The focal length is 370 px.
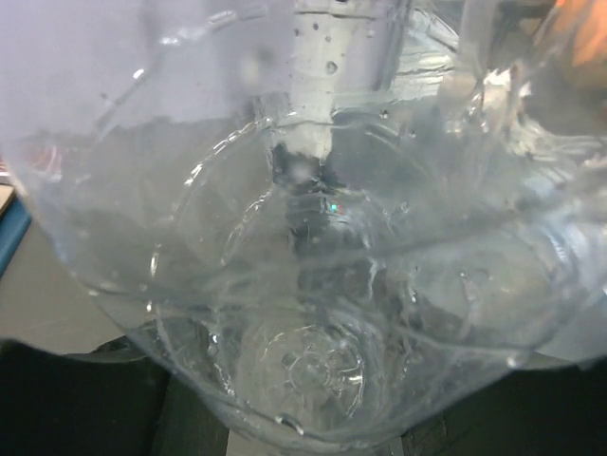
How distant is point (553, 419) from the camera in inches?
1.16

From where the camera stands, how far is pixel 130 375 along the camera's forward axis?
0.106ft

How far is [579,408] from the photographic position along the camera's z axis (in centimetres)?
3.0

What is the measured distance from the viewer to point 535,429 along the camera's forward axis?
0.095ft

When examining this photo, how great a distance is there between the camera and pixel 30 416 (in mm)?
30

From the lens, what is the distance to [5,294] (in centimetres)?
50.9

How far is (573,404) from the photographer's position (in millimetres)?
30

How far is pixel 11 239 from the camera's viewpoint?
1.801ft
